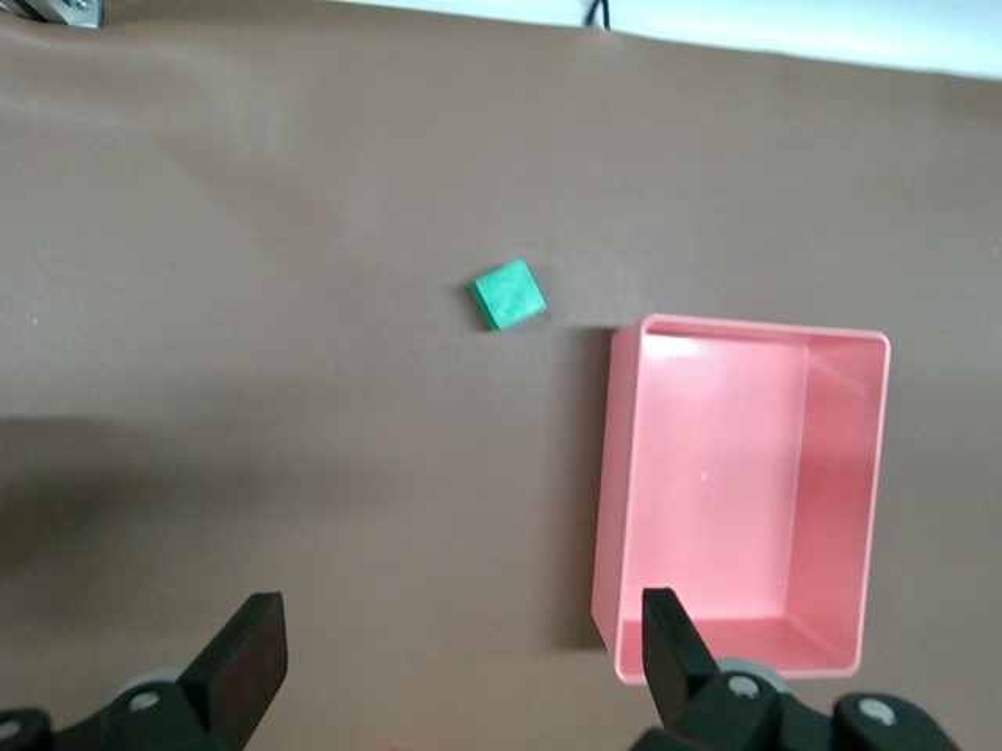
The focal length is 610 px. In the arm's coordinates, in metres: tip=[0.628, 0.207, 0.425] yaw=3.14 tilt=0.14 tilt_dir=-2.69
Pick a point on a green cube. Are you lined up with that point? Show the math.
Green cube: pixel (509, 298)
Going straight down, the gripper lands at: (432, 417)
Gap right in the image ≈ 0.068 m
Gap up in the image ≈ 0.110 m
Image right, in the arm's axes = (cos(yaw), sin(yaw)) = (cos(3.14), sin(3.14)) = (-1.000, 0.002)
Image up, in the arm's axes = (-sin(yaw), cos(yaw)) = (-0.002, -1.000)
Move = gap right · image right + gap up · image up = 0.068 · (-1.000, 0.002) + 0.110 · (-0.002, -1.000) = (-0.068, -0.110) m
New position = tip + move = (0.628, 0.207) + (-0.068, -0.110) = (0.560, 0.097) m
Distance to move = √((-0.068)² + (-0.110)²) = 0.129 m
Lined up (within 0.02 m)? 0.129 ≥ 0.02, so no
